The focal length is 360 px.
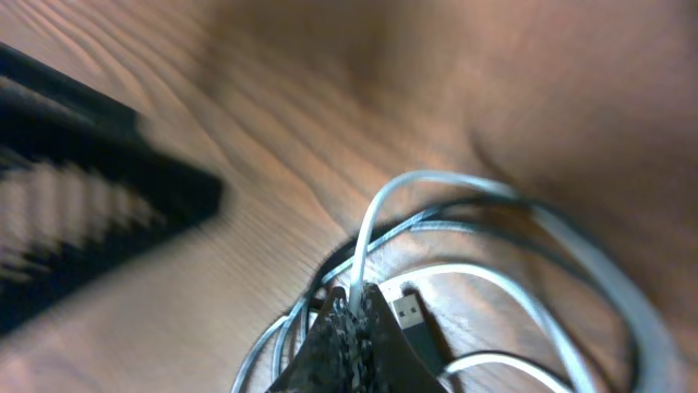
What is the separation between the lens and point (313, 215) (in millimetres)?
178

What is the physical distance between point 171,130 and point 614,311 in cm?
24.2

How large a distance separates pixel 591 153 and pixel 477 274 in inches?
2.50

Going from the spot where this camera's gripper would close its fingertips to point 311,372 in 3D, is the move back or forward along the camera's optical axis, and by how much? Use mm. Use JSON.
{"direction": "back", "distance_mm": 40}

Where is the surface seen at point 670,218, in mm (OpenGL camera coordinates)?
(113, -8, -122)

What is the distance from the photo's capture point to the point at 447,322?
0.491ft

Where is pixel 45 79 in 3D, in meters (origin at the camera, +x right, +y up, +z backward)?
(-0.124, 0.048, -0.144)

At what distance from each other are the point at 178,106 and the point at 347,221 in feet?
0.443

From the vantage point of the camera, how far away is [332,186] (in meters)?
0.175

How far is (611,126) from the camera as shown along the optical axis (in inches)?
5.12

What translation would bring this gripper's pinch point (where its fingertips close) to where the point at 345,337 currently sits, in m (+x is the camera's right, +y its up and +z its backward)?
(0.000, 0.008, 0.029)

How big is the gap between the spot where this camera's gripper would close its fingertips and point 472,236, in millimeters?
77

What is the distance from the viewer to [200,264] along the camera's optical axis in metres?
0.206

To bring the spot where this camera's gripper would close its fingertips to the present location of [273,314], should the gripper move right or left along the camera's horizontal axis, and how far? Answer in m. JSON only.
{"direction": "left", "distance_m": 0.038}

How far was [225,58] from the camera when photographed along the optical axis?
0.677ft

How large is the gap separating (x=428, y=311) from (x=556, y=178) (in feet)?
0.247

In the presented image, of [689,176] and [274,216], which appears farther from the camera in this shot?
[274,216]

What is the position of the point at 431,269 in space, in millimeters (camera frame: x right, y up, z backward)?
(37, -32, -154)

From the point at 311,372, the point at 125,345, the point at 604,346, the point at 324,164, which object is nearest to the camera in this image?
the point at 311,372

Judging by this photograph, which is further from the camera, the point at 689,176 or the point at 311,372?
the point at 689,176

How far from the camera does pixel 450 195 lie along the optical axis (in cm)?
15.2

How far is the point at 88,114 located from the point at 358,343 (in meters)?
0.163

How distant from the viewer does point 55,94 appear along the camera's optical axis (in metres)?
0.148

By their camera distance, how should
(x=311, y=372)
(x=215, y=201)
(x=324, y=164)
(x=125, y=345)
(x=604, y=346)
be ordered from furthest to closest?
(x=125, y=345), (x=324, y=164), (x=604, y=346), (x=215, y=201), (x=311, y=372)

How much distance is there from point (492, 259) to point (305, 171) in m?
0.096

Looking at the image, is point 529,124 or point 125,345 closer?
point 529,124

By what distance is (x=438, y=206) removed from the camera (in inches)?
6.05
